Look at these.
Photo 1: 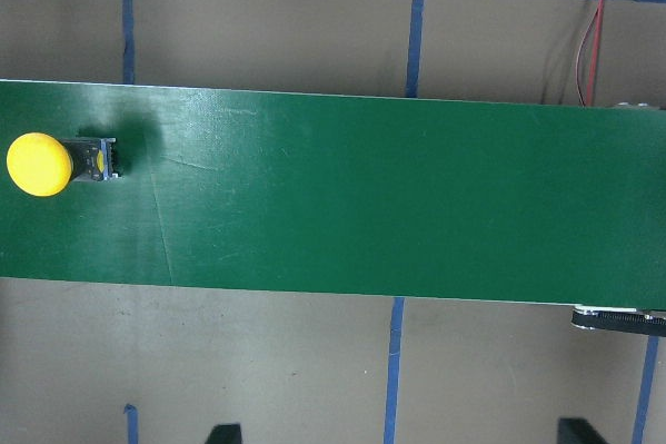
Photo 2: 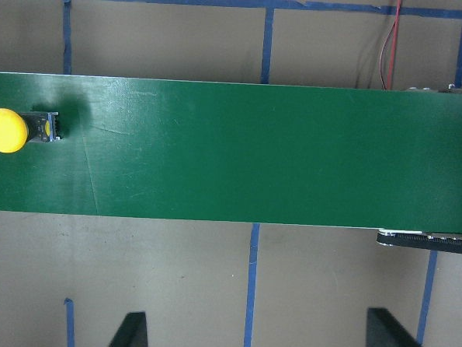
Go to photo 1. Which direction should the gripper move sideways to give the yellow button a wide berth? Right.
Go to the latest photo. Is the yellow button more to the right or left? Left.
